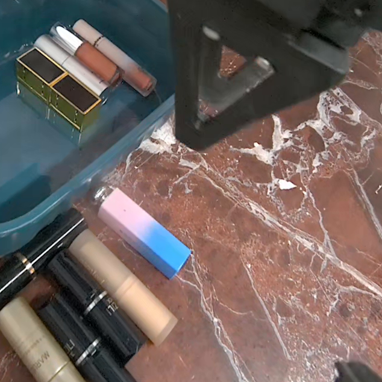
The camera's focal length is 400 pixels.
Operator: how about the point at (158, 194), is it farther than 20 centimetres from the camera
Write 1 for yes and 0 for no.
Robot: 1
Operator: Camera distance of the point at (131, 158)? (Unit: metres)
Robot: It's roughly 0.336 metres from the lens.
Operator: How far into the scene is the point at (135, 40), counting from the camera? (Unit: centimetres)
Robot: Maybe 35.2 centimetres.
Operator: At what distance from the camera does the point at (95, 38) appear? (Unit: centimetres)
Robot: 35.7 centimetres from the camera.
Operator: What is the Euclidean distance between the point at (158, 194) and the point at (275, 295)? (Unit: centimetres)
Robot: About 11.2 centimetres.
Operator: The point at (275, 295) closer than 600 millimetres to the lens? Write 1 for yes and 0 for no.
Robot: 1
